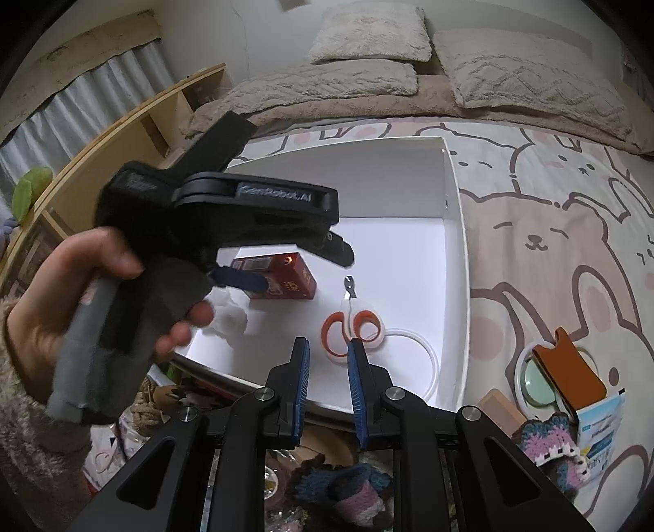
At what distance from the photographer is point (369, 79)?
1.692ft

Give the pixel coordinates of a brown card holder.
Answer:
(572, 368)

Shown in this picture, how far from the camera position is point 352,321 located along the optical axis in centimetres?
24.0

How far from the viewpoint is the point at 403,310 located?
24.3 cm

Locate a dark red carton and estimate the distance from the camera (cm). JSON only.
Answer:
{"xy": [292, 278], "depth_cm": 25.9}

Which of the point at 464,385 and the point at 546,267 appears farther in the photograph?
the point at 546,267

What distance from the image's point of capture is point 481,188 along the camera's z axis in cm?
31.6

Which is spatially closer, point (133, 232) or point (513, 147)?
point (133, 232)

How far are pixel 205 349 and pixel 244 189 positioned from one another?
0.810ft

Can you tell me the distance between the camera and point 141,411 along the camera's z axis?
186 mm

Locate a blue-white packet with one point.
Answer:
[601,429]

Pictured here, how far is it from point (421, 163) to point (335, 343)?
0.694 feet

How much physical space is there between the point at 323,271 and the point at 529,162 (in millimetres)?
434

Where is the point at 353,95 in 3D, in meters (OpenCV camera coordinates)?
(0.066, -0.503, 0.546)

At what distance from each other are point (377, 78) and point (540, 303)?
0.655m

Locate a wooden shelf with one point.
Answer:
(135,131)

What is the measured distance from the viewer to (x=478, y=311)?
22.0 cm

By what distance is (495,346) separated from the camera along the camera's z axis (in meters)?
0.194

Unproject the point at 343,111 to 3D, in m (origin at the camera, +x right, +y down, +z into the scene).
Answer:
(0.037, -0.461, 0.575)

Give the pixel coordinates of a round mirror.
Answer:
(539, 380)

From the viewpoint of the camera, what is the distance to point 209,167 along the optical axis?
11.9cm

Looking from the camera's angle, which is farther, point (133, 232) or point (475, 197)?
point (475, 197)

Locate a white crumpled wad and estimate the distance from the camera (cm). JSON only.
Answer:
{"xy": [230, 317], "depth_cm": 27.4}
